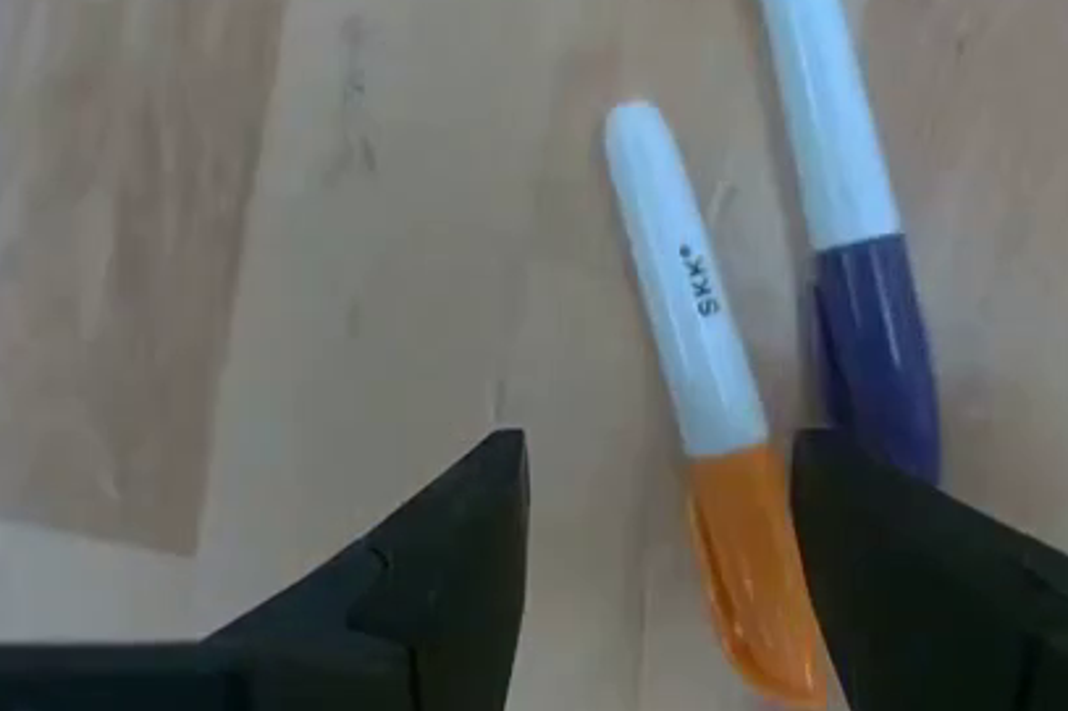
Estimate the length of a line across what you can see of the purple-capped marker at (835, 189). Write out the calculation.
Real span ≈ 1.2 cm
Opposite edges: (801, 195), (887, 181)
Span in the image = √((887 − 801)² + (195 − 181)²) = 87 px
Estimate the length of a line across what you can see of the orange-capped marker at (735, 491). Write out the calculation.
Real span ≈ 8.5 cm
Opposite edges: (648, 107), (783, 700)
Span in the image = √((783 − 648)² + (700 − 107)²) = 608 px
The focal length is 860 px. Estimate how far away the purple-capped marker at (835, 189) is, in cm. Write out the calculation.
Depth = focal length × real span / span in the image = 860 × 1.2 / 87 = 11.9 cm
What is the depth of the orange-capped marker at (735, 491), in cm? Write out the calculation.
Depth = focal length × real span / span in the image = 860 × 8.5 / 608 = 12.0 cm
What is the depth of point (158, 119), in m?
0.13
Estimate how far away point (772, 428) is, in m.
0.13
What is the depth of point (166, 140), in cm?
13.3
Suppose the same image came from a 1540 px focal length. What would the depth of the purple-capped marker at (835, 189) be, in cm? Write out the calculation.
Depth = focal length × real span / span in the image = 1540 × 1.2 / 87 = 21.2 cm
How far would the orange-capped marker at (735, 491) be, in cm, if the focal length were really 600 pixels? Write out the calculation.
Depth = focal length × real span / span in the image = 600 × 8.5 / 608 = 8.4 cm
